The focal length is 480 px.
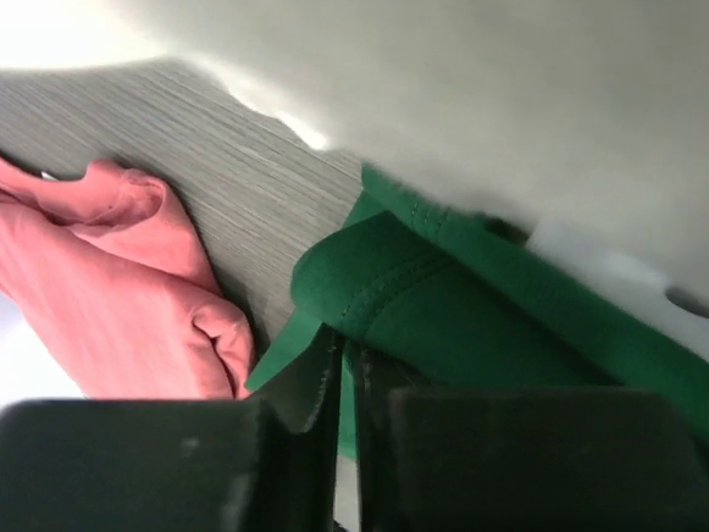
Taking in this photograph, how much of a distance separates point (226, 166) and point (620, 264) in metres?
0.136

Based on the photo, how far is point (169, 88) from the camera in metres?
0.168

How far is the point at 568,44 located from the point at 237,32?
0.090m

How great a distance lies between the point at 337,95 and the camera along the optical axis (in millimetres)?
132

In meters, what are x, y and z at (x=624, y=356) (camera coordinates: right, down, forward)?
(0.055, 0.018, 0.096)

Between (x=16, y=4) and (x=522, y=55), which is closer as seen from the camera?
(x=522, y=55)

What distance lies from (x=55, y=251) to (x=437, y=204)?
0.227 meters

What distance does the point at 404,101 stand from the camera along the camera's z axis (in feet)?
0.398

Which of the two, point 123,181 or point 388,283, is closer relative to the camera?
point 388,283

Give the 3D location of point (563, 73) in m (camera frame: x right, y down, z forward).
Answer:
(0.043, -0.040, 0.097)

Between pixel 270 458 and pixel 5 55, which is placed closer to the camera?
pixel 270 458

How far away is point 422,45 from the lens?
0.361 ft

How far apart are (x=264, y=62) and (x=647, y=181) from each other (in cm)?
10.5

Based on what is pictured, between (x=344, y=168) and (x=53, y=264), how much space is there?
8.00 inches

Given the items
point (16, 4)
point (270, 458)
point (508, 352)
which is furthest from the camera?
point (16, 4)

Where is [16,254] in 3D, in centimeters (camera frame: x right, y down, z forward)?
(-20.0, -0.7, 28.3)

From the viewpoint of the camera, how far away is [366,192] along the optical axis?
0.142m

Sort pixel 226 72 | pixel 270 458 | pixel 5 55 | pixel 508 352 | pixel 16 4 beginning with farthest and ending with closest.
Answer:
1. pixel 5 55
2. pixel 16 4
3. pixel 226 72
4. pixel 508 352
5. pixel 270 458

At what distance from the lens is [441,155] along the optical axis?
0.123m

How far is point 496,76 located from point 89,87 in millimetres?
168

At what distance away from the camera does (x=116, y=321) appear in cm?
25.9

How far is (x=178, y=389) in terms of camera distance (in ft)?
0.867

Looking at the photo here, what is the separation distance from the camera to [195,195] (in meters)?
0.201
